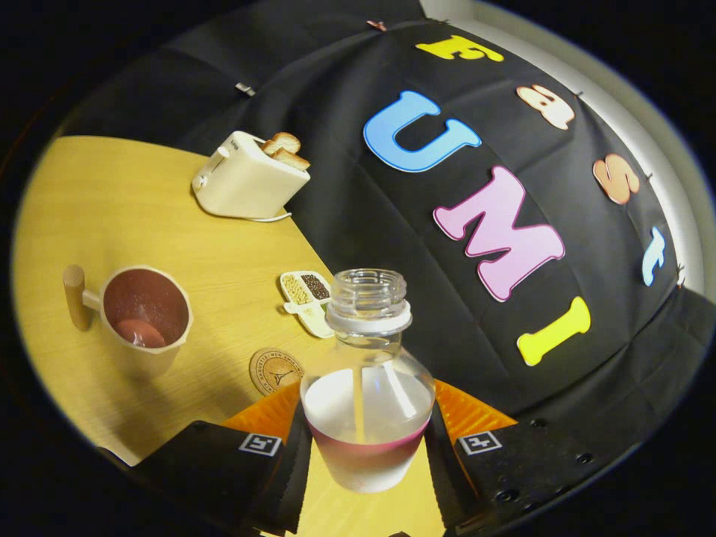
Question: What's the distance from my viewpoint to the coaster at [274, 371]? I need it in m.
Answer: 0.271 m.

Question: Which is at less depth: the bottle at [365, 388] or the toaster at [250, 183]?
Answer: The bottle.

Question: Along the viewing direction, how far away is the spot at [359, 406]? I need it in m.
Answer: 0.083 m.

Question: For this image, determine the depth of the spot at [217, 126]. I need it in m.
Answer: 0.749 m.

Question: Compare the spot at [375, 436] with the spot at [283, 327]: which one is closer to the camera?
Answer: The spot at [375, 436].

